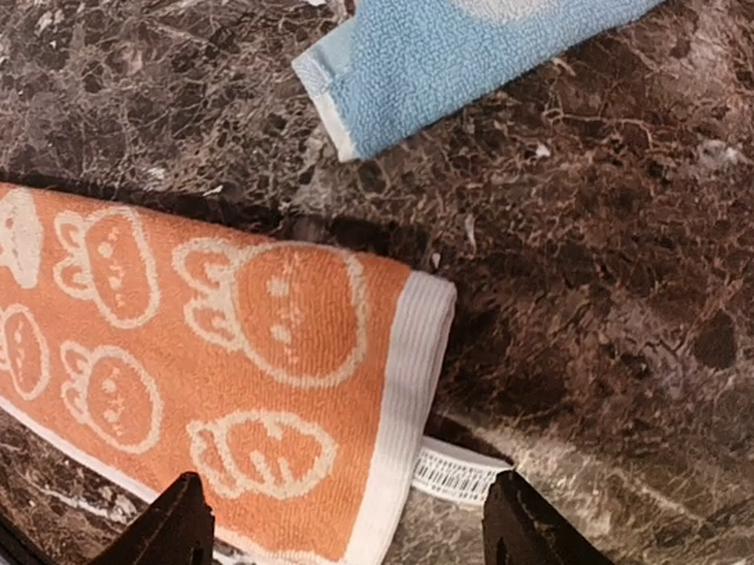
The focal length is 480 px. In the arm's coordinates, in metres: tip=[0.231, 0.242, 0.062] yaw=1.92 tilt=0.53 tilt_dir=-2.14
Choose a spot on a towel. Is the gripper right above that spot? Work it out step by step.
Towel: at (163, 346)
Going straight down, the gripper lands at: (394, 433)
Error right in the picture ≈ -0.086 m
Error up in the picture ≈ 0.018 m
Picture right, in the arm's axes = (cos(yaw), sin(yaw)) = (cos(1.92), sin(1.92)) = (-0.342, 0.940)
Picture up, in the arm's axes = (-sin(yaw), cos(yaw)) = (-0.940, -0.342)
Move = error right · picture right + error up · picture up = -0.086 · (-0.342, 0.940) + 0.018 · (-0.940, -0.342) = (0.012, -0.087) m
Target = tip + move = (0.231, 0.242) + (0.012, -0.087) = (0.243, 0.155) m
Distance to move = √(0.012² + (-0.087)²) = 0.088 m
Lined up (within 0.02 m)? 0.088 ≥ 0.02, so no
